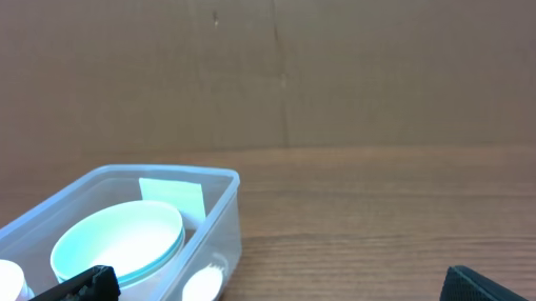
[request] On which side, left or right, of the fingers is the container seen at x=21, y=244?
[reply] left
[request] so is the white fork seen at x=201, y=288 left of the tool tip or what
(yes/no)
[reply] yes
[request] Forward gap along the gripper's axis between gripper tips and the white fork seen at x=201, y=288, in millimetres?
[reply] 174mm
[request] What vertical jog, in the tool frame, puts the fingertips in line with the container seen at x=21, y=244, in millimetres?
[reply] down 125mm
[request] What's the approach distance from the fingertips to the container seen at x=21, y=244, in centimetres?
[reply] 17.4cm
